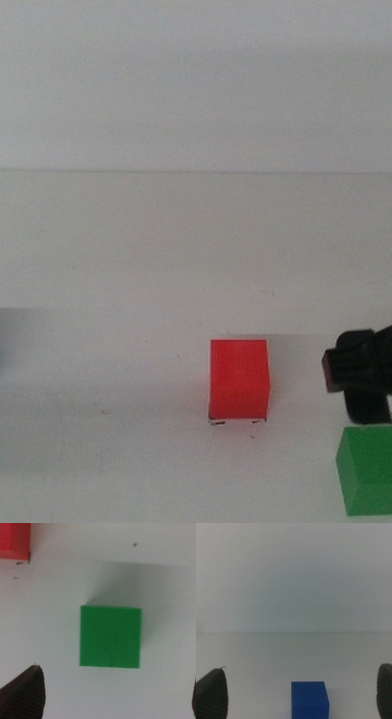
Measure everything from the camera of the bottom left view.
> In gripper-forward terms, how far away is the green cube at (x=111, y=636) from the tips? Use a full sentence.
Along the gripper's pointing direction, the green cube at (x=111, y=636) lies ahead of the fingertips by 75 millimetres.
